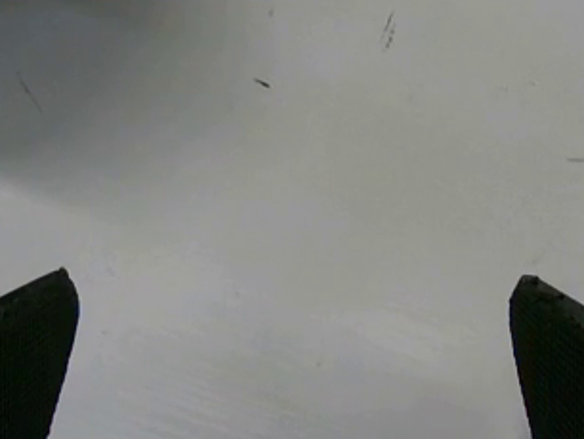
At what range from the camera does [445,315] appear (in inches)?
13.58

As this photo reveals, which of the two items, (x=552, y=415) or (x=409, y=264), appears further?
(x=409, y=264)

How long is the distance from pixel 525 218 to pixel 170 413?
0.188 metres

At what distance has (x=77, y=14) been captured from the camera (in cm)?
29.6

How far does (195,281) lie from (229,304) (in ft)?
0.057

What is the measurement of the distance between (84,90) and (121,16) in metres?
0.034

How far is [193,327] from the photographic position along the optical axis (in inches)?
12.15

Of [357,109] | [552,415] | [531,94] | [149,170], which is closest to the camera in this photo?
[552,415]

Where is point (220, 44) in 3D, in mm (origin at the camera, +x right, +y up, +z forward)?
(-30, 73, 314)

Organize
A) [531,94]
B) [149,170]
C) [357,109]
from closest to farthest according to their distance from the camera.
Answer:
1. [149,170]
2. [357,109]
3. [531,94]

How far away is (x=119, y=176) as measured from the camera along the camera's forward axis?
0.300m

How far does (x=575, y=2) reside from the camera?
0.371 metres

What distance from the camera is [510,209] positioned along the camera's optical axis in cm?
35.7

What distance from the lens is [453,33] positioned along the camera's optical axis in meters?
0.349

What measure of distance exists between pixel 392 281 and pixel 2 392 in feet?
0.775

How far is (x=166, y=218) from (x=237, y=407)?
8.3 centimetres

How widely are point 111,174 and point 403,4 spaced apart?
15.3 cm

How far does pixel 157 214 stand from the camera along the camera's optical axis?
0.305 m

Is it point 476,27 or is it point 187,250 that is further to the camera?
point 476,27

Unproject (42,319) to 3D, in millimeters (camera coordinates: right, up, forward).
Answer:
(-44, -18, 134)

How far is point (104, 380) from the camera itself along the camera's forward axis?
0.976 feet

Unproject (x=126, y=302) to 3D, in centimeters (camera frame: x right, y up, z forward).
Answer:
(-6.5, -3.3, 30.0)

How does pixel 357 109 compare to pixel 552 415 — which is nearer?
pixel 552 415
